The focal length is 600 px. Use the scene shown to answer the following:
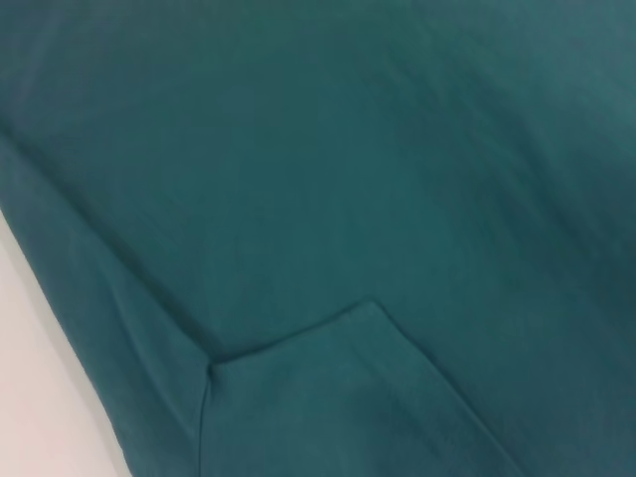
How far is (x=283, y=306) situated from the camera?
28.4 centimetres

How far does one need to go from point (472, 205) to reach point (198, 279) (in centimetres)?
14.3

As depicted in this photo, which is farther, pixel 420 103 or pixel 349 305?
pixel 420 103

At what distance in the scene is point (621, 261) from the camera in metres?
0.285

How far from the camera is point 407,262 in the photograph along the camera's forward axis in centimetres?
29.4

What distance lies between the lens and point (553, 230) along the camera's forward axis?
0.297m

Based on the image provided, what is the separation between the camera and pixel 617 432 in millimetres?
249

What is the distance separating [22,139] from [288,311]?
18.9 centimetres

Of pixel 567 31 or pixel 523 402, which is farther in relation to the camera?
pixel 567 31

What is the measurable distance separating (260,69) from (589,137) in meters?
0.188

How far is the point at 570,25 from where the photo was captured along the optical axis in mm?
364

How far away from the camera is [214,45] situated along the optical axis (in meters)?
0.377

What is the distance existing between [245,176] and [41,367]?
13.5 centimetres

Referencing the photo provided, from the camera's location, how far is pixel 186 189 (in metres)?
0.323

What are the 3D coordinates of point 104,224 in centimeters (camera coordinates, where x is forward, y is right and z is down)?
(31.3, -10.6, -0.9)

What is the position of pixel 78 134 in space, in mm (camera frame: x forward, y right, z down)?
(347, -133, -61)

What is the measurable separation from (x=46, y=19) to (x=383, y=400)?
0.326m

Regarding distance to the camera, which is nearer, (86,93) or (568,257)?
(568,257)

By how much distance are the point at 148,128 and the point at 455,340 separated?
0.671 ft

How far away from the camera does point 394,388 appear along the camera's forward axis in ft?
0.848

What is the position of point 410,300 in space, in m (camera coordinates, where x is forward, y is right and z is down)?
(0.284, 0.047, 0.028)
